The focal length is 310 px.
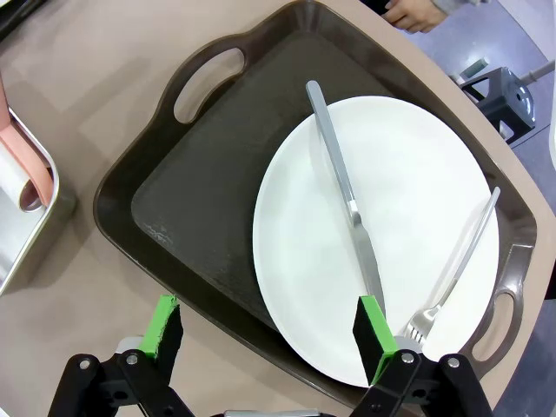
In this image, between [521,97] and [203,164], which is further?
[521,97]

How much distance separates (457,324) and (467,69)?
1.662 meters

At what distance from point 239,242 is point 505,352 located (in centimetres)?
33.5

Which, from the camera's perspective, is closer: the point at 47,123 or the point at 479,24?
the point at 47,123

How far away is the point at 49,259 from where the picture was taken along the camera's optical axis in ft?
0.697

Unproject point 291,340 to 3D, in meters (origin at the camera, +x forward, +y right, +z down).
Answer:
(0.217, 0.009, 0.092)

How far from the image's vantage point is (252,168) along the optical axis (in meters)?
0.255

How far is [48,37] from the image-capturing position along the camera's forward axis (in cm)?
22.9

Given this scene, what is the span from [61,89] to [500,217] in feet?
1.577

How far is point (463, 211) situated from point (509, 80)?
4.391 ft

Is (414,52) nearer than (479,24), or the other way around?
(414,52)

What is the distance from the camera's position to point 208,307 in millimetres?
212

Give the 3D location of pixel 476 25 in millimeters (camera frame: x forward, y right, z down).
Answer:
(1520, 1305, -1245)

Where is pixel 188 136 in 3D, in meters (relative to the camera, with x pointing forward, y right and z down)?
(0.245, -0.074, -0.063)

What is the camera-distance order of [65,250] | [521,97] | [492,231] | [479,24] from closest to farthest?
[65,250] → [492,231] → [521,97] → [479,24]

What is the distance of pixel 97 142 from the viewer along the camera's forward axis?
233mm

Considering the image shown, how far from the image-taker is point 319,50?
0.283 metres

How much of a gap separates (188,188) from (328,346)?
0.165 meters

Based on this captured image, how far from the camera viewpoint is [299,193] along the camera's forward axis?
24.3 cm

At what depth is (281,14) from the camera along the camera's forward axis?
0.259 m

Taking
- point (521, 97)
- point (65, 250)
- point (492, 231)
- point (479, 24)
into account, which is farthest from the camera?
point (479, 24)

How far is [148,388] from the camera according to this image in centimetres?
7.5

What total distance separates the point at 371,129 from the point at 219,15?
0.188 metres
